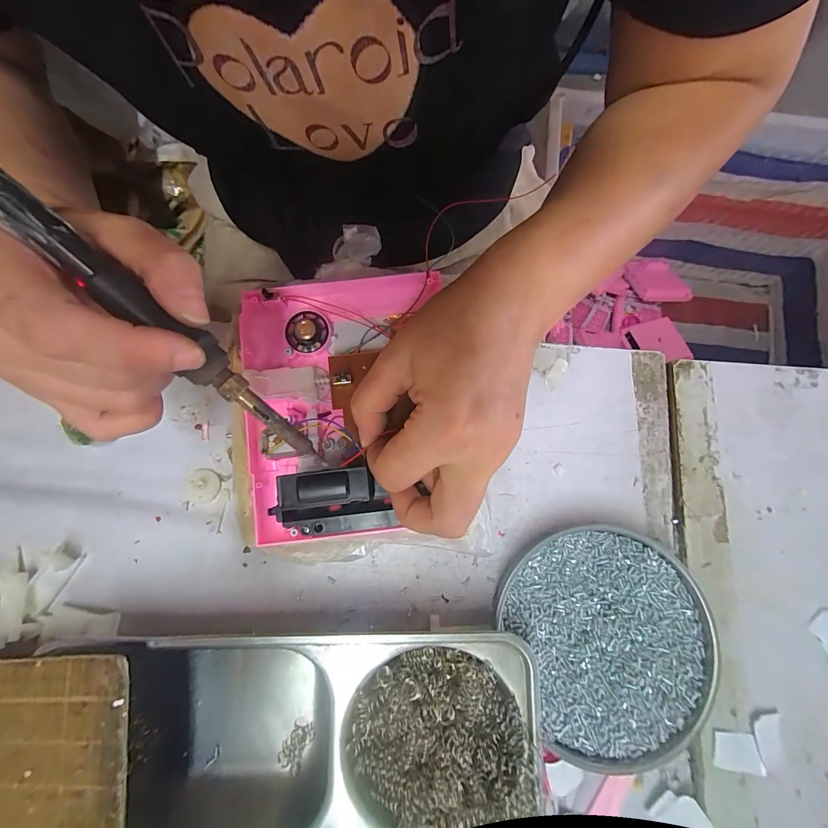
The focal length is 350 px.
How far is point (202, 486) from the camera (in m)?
0.25
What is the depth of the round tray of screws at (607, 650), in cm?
23.1
